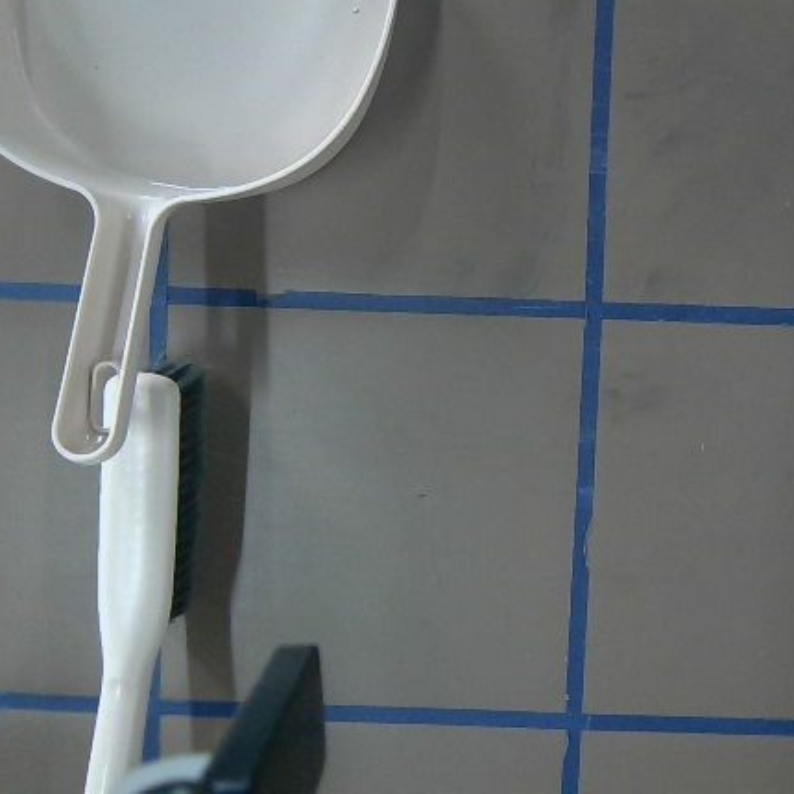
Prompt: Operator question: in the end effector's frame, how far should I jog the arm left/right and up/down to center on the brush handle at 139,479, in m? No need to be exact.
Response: Go 0.20 metres to the left and 0.03 metres down.

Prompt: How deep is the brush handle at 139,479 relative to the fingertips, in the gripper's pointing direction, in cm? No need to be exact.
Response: 27 centimetres from the fingertips.

